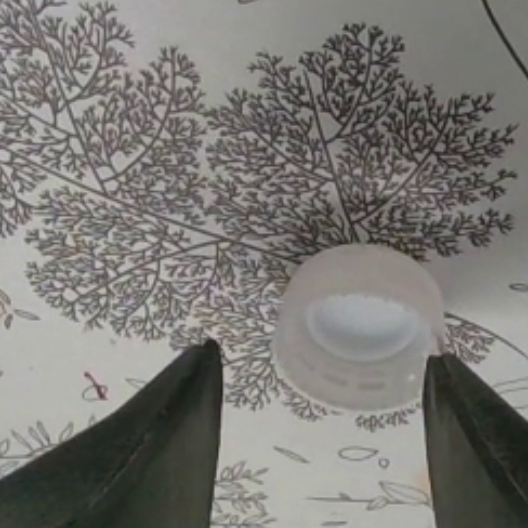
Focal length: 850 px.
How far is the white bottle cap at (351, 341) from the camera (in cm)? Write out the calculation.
Physical size ≈ 3.1 cm
Opposite edges: (322, 401), (395, 254)
Apparent size = √((395 - 322)² + (401 - 254)²) = 164 px
Distance from the camera = focal length · physical size / apparent size = 850 · 3.1 / 164 = 16.1 cm
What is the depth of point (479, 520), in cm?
9.0
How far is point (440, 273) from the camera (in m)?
0.15
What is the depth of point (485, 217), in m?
0.15
